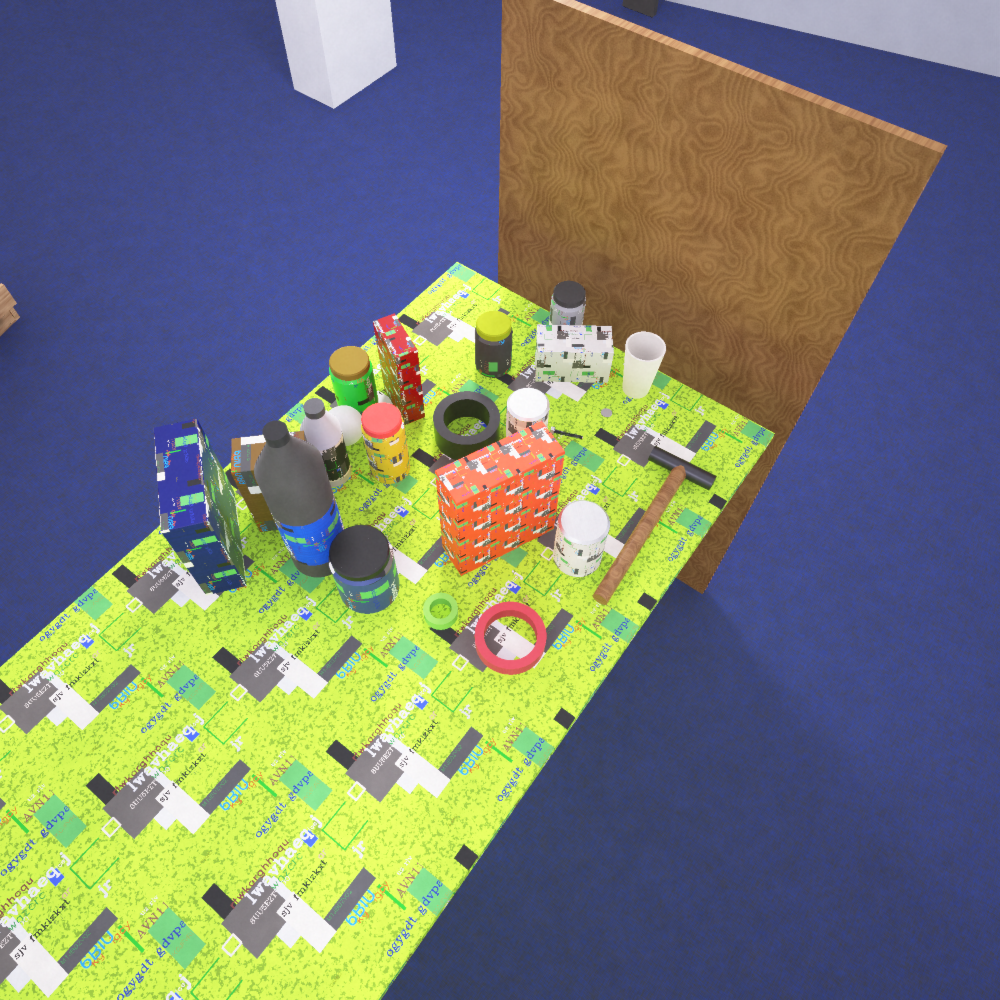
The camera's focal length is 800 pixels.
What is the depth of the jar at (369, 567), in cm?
107.9
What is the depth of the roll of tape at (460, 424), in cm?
134.1
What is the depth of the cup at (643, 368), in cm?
136.6
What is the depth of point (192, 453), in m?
1.08
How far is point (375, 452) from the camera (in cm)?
121.1
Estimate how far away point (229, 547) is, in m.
1.12
